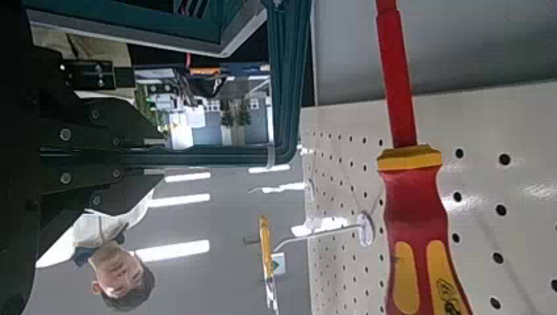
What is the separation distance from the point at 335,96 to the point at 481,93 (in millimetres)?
257

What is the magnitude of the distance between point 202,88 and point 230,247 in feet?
5.798

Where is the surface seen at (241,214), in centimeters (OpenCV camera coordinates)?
(-47.5, 65.3, 345.8)

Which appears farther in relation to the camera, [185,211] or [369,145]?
[185,211]

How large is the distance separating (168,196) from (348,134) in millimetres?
3591

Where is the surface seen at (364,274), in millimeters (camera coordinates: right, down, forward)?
(95, 129, 320)

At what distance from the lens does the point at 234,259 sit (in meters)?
3.041

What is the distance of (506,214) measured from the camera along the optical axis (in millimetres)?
155

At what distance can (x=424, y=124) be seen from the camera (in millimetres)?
209

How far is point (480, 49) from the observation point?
18.8 centimetres

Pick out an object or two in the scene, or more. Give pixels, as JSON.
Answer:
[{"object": "person", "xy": [112, 256]}]

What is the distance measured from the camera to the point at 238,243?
125.09 inches

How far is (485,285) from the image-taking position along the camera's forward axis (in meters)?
0.172

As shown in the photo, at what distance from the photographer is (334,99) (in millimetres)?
420

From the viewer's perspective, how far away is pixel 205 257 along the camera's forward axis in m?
3.029

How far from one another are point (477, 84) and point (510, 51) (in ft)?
0.087

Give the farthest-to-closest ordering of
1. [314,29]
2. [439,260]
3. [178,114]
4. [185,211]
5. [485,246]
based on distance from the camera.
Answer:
[178,114]
[185,211]
[314,29]
[485,246]
[439,260]

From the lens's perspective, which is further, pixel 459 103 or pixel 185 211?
pixel 185 211
